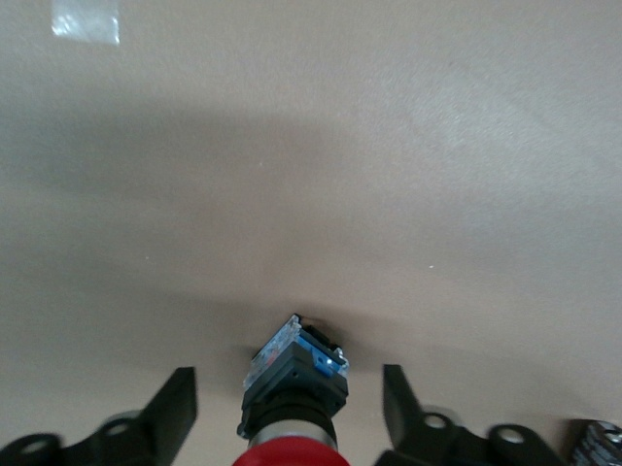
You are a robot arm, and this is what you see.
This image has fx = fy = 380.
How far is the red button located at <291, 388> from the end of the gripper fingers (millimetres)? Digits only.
23
